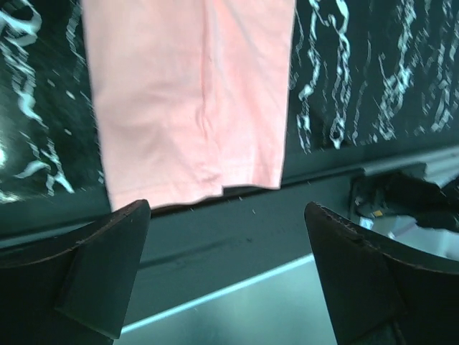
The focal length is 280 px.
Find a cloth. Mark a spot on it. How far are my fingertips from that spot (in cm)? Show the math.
Where the fingertips would meet: pixel (226, 211), depth ≈ 14.9 cm
Cloth: pixel (190, 73), depth ≈ 26.0 cm
Ahead = object depth - fingertip depth = 26.0 - 14.9 = 11.1 cm
Right of the fingertips ≈ -3.6 cm
Down from the fingertips ≈ -11.4 cm
Distance = √(ahead² + right² + down²) = √(11.1² + (-3.6)² + (-11.4)²) = 16.3 cm
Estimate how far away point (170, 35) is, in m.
0.243
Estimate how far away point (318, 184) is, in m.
0.393
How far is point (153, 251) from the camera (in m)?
0.295
